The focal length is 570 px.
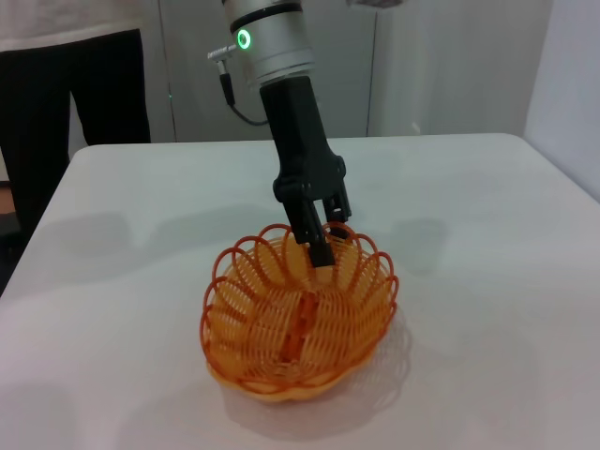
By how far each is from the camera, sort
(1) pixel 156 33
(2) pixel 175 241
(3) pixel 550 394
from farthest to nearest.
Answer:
1. (1) pixel 156 33
2. (2) pixel 175 241
3. (3) pixel 550 394

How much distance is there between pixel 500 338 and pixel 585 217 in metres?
0.257

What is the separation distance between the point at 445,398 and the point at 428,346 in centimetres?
5.2

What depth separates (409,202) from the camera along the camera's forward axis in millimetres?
645

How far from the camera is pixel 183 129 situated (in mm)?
1726

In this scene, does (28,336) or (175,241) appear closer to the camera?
(28,336)

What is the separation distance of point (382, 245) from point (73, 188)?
1.137 feet

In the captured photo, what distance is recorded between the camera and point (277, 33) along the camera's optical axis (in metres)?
0.395

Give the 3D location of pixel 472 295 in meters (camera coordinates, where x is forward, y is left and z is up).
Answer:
(0.505, -0.147, -0.061)

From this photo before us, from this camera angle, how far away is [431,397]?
40.2 cm

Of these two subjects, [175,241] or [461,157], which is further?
[461,157]

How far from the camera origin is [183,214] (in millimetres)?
600

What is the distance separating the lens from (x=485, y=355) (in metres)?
0.441

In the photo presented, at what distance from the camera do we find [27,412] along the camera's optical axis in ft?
1.225

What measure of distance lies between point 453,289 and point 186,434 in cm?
26.6

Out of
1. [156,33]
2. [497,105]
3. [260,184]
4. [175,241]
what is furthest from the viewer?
[156,33]

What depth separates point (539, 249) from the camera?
1.886 feet

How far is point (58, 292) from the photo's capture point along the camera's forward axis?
480 millimetres

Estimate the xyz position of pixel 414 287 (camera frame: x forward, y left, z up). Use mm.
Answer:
(510, -97, -55)

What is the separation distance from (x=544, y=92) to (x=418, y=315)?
460mm

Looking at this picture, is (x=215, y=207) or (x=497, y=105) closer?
(x=215, y=207)

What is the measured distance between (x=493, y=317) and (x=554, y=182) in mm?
306

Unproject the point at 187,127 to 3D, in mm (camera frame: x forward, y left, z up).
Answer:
(1721, 358, 299)
